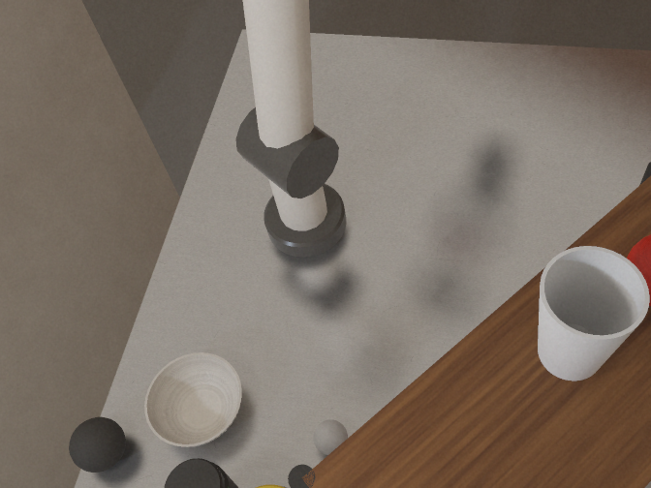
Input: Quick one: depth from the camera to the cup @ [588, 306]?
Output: about 55.6 centimetres
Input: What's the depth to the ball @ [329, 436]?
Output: about 86.7 centimetres
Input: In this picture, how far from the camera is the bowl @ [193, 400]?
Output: about 95.6 centimetres
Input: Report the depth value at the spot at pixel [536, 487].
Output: about 52.0 centimetres
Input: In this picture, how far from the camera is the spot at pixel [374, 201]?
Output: about 109.8 centimetres
